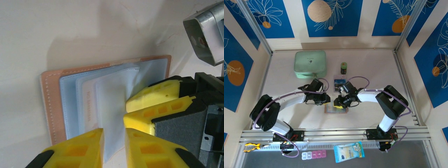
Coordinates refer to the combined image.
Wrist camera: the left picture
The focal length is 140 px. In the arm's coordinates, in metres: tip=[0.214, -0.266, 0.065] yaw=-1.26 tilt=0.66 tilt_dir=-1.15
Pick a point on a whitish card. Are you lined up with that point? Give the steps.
Whitish card: pixel (89, 106)
Spot straight below the gripper: (86, 108)
Gap right in the picture ≈ 0.003 m
Gap up in the picture ≈ 0.001 m
Picture right, in the arm's axes = (cos(yaw), sin(yaw)) = (cos(-1.26), sin(-1.26)) = (0.306, -0.952)
Picture up, in the arm's axes = (-sin(yaw), cos(yaw)) = (0.952, 0.306)
Move = gap right × picture right + gap up × picture up = 0.003 × (0.306, -0.952) + 0.001 × (0.952, 0.306) = (0.002, -0.003) m
Target = tip + move = (0.214, -0.266) + (0.002, -0.003) = (0.216, -0.269) m
Length of the move = √(0.002² + (-0.003)²) = 0.004 m
Lined up (within 0.02 m)? 0.004 < 0.02, so yes
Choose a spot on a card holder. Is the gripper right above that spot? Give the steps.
Card holder: pixel (53, 101)
Spot straight below the gripper: (86, 108)
Gap right in the picture ≈ -0.026 m
Gap up in the picture ≈ 0.016 m
Picture right, in the arm's axes = (cos(yaw), sin(yaw)) = (cos(-1.26), sin(-1.26)) = (0.306, -0.952)
Picture up, in the arm's axes = (-sin(yaw), cos(yaw)) = (0.952, 0.306)
Move = gap right × picture right + gap up × picture up = -0.026 × (0.306, -0.952) + 0.016 × (0.952, 0.306) = (0.007, 0.030) m
Target = tip + move = (0.214, -0.266) + (0.007, 0.030) = (0.221, -0.236) m
Length of the move = √(0.007² + 0.030²) = 0.031 m
Lined up (within 0.02 m)? 0.031 ≥ 0.02, so no
